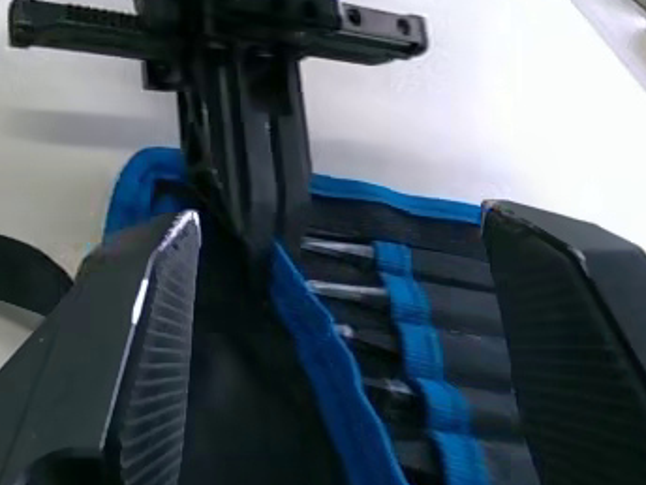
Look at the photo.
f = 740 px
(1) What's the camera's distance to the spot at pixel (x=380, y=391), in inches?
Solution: Roughly 7.4 inches from the viewpoint.
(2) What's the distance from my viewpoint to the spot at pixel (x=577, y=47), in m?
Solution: Its depth is about 0.427 meters.
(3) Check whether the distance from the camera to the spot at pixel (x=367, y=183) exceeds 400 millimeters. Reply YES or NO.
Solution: NO.
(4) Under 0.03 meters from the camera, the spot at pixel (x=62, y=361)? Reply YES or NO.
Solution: NO.
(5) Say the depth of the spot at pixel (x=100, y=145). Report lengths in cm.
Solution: That's 21.7 centimeters.
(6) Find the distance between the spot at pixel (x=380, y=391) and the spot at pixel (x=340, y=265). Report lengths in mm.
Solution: Looks like 41 millimeters.
